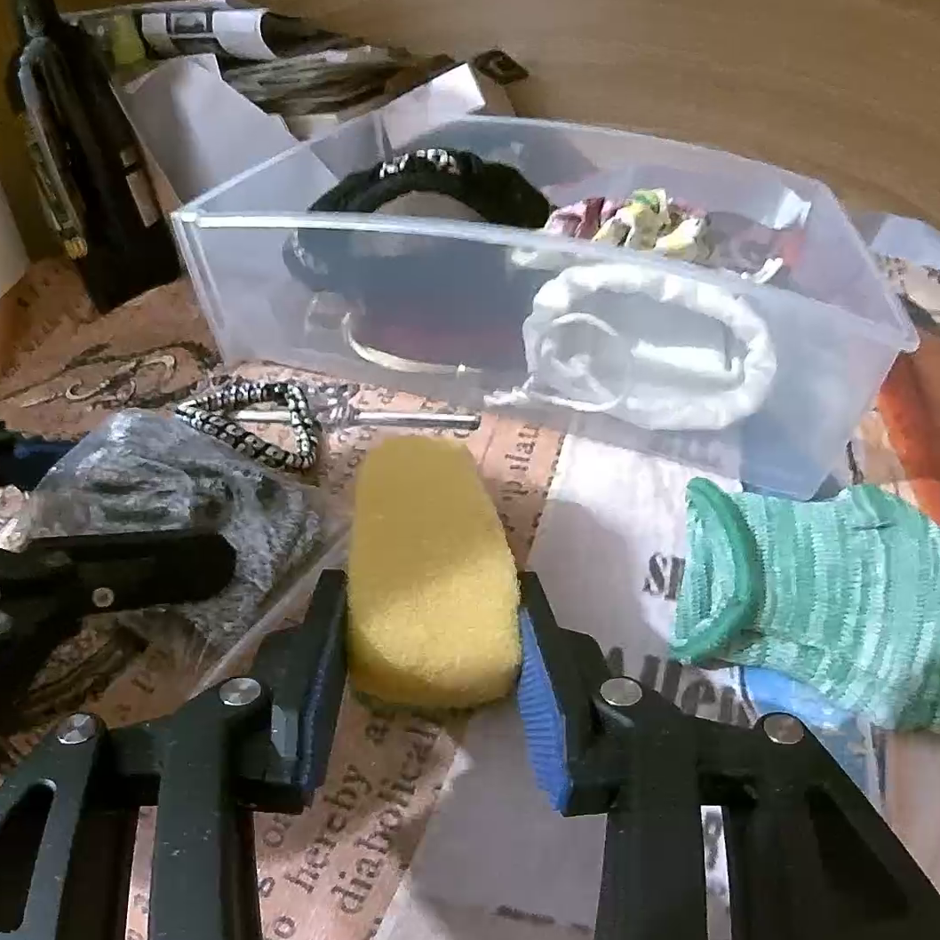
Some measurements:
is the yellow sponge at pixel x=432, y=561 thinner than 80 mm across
Yes
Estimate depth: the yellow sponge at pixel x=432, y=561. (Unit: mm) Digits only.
114
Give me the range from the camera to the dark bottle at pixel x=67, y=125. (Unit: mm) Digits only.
242
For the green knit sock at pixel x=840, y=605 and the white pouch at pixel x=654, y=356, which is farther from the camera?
white pouch
